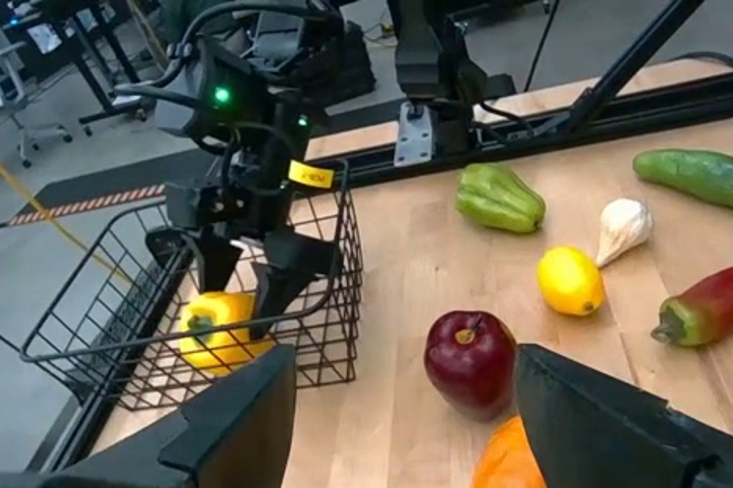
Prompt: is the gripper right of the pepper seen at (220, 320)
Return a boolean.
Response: True

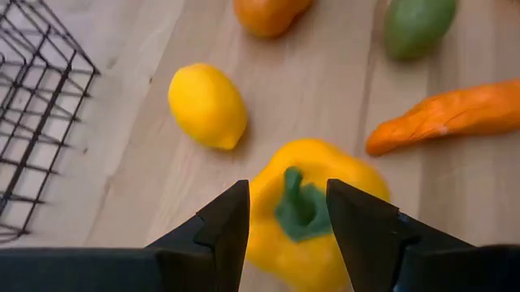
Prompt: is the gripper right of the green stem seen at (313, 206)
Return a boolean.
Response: False

